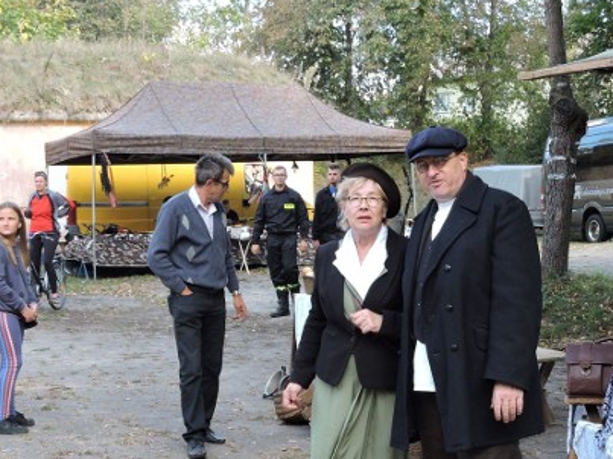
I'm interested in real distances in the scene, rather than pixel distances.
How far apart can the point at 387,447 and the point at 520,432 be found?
0.67 m

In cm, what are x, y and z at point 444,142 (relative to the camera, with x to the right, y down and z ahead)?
(52, -32, 428)

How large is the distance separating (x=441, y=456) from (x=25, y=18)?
137ft

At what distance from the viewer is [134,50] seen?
91.5 feet

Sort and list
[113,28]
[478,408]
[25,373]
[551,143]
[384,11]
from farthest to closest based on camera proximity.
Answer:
[113,28]
[384,11]
[551,143]
[25,373]
[478,408]

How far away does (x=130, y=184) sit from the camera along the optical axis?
22.4 m

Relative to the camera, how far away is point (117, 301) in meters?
16.9

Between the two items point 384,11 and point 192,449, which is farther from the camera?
point 384,11

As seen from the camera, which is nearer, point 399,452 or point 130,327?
point 399,452

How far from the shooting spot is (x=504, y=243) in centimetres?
420

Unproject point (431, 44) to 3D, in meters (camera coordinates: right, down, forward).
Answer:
(3.71, -5.45, 34.24)

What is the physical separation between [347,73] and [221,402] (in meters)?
28.2

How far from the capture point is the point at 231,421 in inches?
331

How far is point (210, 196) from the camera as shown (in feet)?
24.0

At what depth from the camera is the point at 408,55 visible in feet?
113

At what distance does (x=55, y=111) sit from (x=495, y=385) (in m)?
22.8

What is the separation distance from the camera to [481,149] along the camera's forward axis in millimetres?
36054

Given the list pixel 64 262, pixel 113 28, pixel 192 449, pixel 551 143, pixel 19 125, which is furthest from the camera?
pixel 113 28

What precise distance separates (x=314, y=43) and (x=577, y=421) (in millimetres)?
31453

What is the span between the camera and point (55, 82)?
2616cm

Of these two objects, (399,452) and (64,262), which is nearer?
(399,452)

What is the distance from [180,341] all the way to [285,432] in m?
1.16

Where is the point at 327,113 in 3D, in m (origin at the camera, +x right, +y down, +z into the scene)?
(0.37, -1.98, 19.83)
